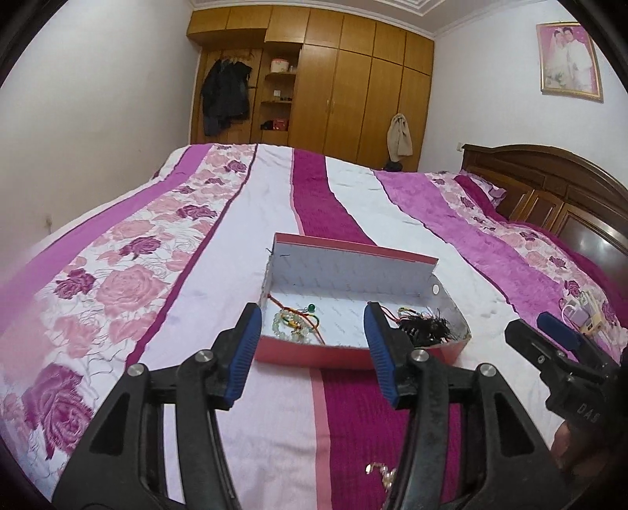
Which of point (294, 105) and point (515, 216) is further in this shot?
point (294, 105)

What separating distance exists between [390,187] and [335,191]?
1.069 ft

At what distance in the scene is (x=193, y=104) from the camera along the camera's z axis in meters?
2.482

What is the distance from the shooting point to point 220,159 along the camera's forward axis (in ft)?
3.492

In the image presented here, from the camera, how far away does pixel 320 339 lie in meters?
0.280

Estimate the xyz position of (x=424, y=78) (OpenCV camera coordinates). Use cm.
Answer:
(136.4, -204.7, 209.3)

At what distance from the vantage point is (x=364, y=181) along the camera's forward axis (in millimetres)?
1157

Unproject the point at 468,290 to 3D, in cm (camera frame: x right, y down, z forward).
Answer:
(33.0, 8.5, 41.8)

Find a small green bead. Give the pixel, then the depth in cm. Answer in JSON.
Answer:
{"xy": [311, 306], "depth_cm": 32.6}

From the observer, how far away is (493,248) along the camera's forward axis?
2.236ft

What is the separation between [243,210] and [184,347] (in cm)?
47.2

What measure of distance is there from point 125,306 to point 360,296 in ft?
1.166

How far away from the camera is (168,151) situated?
221.5 centimetres

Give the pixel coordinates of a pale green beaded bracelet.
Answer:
(289, 328)

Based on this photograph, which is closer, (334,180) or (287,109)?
(334,180)

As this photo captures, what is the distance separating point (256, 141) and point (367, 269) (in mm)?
2882

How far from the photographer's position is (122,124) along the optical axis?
4.316 feet

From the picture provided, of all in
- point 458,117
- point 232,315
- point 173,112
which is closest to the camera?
point 232,315

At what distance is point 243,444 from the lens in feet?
0.491
